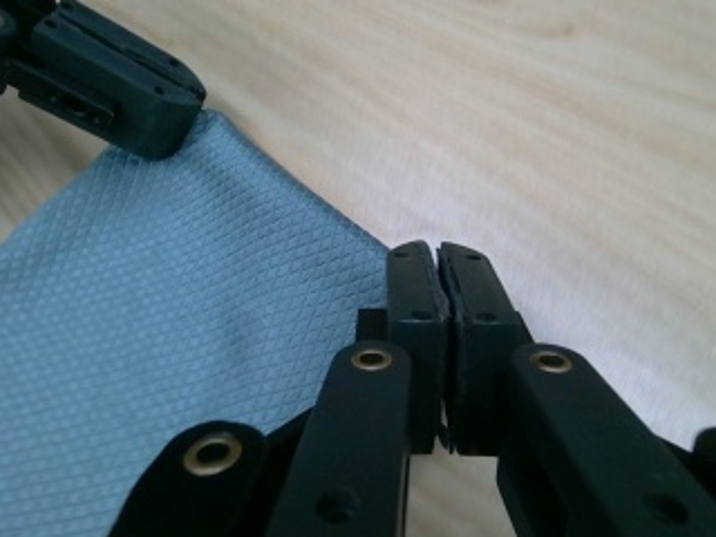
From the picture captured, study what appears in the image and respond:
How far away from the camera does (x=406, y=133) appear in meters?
0.16

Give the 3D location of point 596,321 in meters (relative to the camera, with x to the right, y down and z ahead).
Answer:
(0.062, 0.014, 0.121)

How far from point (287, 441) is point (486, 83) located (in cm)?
14.4

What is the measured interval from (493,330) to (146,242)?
0.339 feet

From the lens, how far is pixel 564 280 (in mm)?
127

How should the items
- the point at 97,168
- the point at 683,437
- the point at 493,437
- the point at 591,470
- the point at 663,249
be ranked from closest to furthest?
the point at 591,470
the point at 493,437
the point at 683,437
the point at 663,249
the point at 97,168

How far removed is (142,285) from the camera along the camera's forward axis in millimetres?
129

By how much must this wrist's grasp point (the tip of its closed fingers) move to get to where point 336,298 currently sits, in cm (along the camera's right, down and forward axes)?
(-2.2, 0.1, 0.3)

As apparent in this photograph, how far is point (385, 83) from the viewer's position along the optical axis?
0.17 metres

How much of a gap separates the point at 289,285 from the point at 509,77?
0.356 ft

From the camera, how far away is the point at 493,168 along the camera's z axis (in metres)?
0.15

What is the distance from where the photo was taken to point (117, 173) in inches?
6.10

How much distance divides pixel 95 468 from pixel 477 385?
0.08 metres

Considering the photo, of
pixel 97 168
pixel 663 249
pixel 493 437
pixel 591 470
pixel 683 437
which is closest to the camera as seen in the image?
pixel 591 470

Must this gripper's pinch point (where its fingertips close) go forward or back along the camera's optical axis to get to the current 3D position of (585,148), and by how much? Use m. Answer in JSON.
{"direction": "forward", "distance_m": 0.035}

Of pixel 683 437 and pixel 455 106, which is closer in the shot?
pixel 683 437

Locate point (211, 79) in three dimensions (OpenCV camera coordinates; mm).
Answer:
(-54, -70, 184)

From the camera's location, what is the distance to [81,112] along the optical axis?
0.14 meters

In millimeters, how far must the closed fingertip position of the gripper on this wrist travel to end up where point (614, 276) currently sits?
54

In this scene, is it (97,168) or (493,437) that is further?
(97,168)

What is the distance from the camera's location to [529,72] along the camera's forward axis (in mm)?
164

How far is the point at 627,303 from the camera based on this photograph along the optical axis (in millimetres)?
122

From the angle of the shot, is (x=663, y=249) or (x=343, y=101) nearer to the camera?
(x=663, y=249)

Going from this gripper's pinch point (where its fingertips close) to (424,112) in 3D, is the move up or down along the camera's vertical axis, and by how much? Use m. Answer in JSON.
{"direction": "up", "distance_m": 0.059}

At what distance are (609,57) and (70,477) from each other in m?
0.20

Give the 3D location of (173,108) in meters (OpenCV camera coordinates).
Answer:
(-0.052, -0.045, 0.140)

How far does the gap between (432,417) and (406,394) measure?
1.8 centimetres
